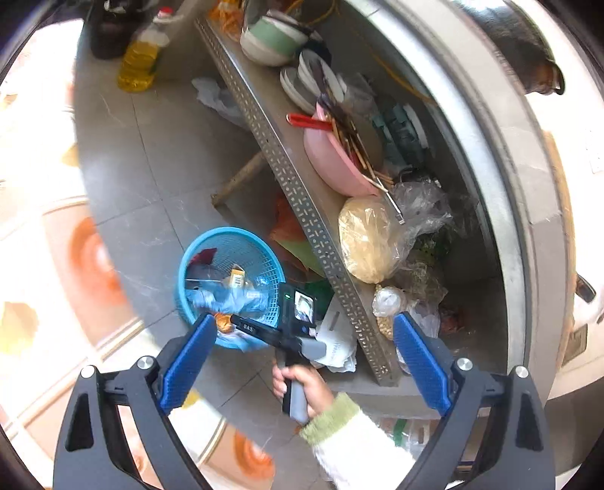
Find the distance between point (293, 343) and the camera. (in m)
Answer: 0.31 m
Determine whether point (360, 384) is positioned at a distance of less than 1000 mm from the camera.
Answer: yes
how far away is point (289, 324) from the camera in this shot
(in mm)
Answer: 330 mm
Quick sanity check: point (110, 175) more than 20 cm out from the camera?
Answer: yes
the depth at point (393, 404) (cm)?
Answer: 50 cm
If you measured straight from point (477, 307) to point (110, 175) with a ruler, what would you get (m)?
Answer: 1.20 m
